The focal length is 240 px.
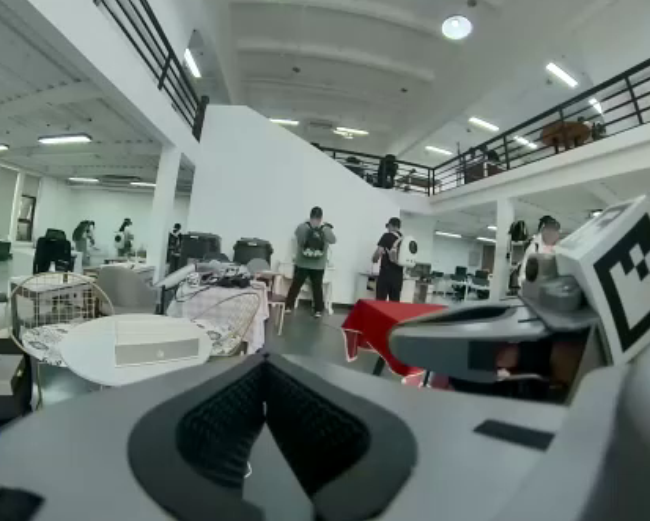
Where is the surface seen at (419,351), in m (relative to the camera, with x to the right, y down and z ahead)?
(0.064, 0.061, 0.158)

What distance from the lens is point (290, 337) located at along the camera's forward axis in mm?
2787

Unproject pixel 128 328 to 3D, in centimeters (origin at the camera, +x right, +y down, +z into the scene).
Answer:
(-55.6, 21.4, 53.2)

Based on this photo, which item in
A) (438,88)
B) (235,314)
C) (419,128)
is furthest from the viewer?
(419,128)

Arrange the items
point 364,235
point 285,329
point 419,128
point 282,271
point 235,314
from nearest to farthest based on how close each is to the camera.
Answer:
point 235,314 → point 285,329 → point 282,271 → point 364,235 → point 419,128

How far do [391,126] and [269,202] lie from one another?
6.391 meters

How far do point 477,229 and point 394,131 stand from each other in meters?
4.580

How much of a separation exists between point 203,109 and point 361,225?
3.883m

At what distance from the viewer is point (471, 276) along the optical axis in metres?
8.655

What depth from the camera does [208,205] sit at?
12.527ft

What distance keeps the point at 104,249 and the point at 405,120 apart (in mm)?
9749

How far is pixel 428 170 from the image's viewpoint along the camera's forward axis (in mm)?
6620

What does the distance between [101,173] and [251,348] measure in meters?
5.780

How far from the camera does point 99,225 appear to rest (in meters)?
4.121

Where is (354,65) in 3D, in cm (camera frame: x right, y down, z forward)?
(104.6, -506.9, 524.0)

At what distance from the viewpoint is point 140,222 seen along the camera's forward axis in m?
4.461

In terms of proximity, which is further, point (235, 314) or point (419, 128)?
point (419, 128)

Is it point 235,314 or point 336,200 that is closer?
point 235,314

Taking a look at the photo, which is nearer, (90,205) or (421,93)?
(90,205)

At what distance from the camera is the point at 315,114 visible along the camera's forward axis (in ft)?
24.305

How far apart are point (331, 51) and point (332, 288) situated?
5.659 metres

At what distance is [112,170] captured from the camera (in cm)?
393.3

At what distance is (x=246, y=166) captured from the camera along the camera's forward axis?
3.943 metres
